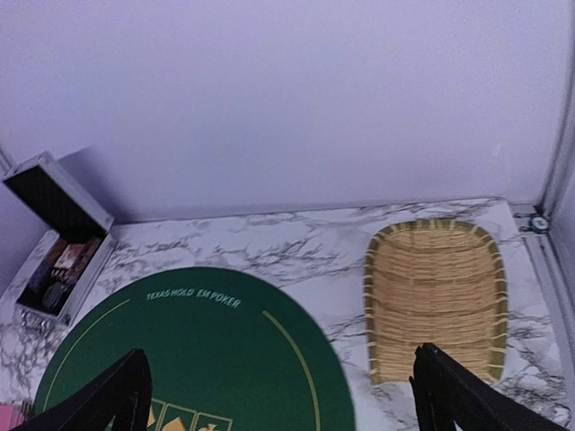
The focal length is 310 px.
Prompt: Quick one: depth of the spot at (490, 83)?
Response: about 29cm

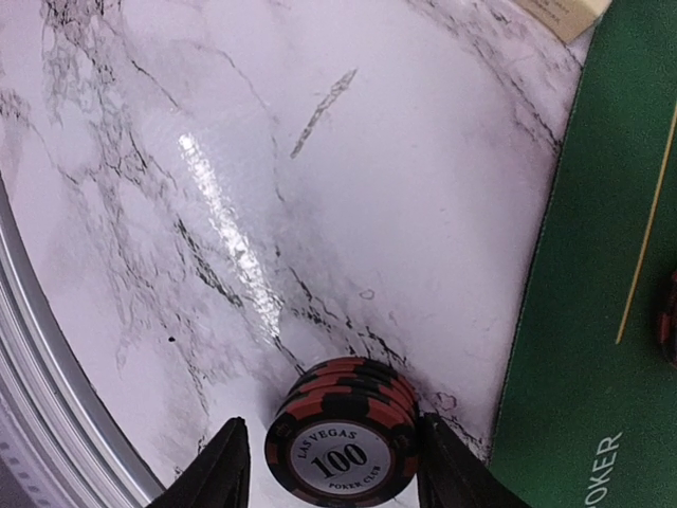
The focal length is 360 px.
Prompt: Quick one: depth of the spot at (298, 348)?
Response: about 10cm

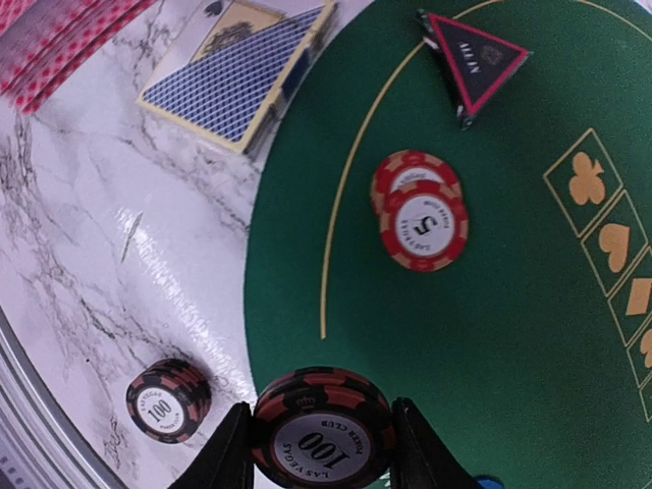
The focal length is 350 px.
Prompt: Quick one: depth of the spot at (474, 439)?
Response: about 16cm

